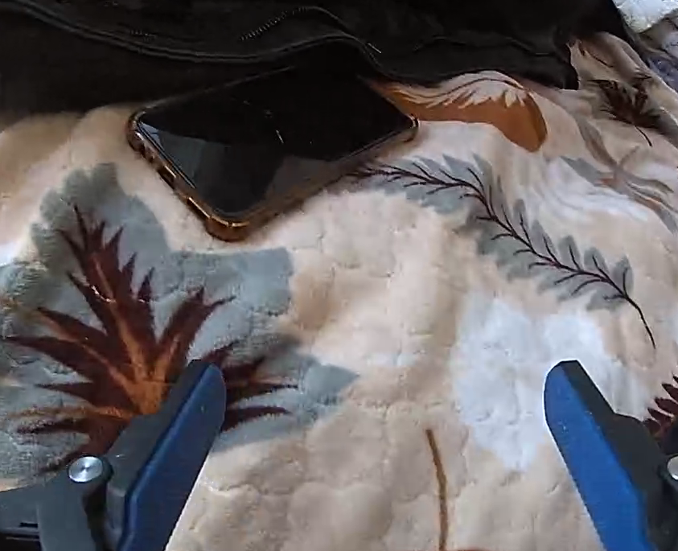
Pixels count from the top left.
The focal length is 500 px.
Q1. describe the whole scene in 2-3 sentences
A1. A phone with a shiny gold-brown edge lies screen up on a quilted beige fabric printed with leaves in grey, brown and dark red. A black fabric item with a zipper lies along the top of the view. Two blue-padded gripper jaws are open at the bottom.

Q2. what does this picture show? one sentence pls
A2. A dark-screened phone lying on a leaf-patterned quilted fabric, next to black zippered fabric, with an open gripper in the foreground.

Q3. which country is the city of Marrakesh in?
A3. Morocco

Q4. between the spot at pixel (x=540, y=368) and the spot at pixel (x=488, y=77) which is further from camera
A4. The spot at pixel (x=488, y=77).

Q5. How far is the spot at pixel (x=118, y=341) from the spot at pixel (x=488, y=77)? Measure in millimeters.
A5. 304 millimetres.

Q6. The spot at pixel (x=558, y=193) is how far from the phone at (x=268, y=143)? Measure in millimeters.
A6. 206 millimetres.

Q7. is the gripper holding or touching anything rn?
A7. Not holding anything

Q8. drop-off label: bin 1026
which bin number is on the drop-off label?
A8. The label says bin 1026.

